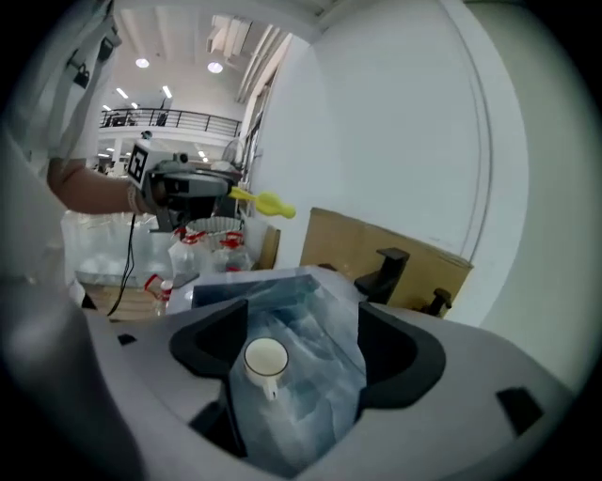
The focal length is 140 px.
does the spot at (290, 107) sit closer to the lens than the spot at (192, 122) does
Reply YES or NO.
YES.
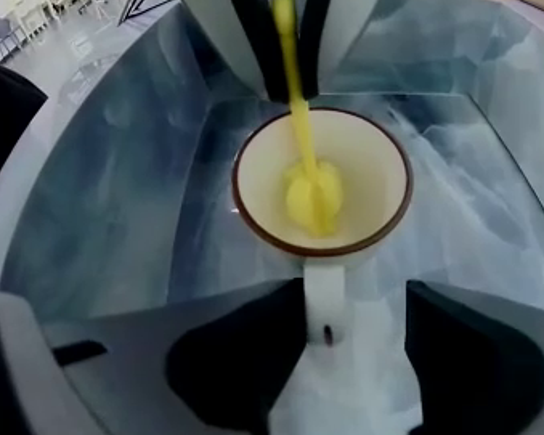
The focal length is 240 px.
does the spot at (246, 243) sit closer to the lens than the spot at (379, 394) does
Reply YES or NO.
NO.
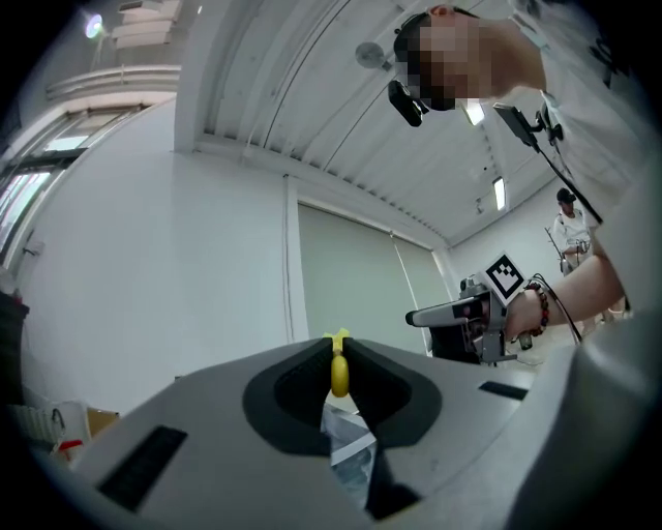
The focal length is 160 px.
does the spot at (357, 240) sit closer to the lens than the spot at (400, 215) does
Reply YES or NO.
YES.
